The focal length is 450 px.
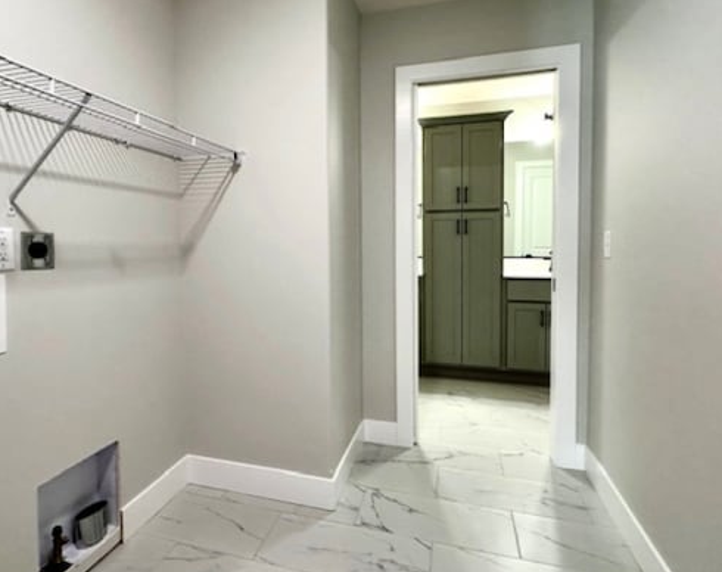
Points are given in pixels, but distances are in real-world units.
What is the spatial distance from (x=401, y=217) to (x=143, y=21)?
150cm

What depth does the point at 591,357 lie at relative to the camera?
7.61 feet

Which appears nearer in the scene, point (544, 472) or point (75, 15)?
point (75, 15)

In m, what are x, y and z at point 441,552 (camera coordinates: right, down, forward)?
(0.30, 1.00, 1.67)

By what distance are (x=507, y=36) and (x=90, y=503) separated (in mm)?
2853

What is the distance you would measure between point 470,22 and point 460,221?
174cm

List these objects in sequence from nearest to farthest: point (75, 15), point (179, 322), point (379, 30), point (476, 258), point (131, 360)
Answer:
point (75, 15) → point (131, 360) → point (179, 322) → point (379, 30) → point (476, 258)

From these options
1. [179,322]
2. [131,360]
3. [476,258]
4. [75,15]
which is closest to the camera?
[75,15]

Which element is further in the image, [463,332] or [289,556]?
[463,332]

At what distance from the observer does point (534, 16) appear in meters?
2.36

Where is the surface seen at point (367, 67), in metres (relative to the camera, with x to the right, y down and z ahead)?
(0.03, -1.22, 2.55)

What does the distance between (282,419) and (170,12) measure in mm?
1890

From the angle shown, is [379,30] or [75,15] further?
[379,30]

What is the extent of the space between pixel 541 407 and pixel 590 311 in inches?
49.2

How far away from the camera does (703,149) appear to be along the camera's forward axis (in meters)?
1.32

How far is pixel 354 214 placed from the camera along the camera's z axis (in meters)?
2.44

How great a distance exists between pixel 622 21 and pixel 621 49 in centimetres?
10

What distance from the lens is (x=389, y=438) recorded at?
8.59 feet

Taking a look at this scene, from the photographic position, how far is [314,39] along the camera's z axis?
1869 mm

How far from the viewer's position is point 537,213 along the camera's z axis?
14.4 feet

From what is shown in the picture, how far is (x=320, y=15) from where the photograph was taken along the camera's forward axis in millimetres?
1865

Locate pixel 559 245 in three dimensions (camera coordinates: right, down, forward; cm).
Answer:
(99, -20, 236)

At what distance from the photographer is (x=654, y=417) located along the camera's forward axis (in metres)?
1.59
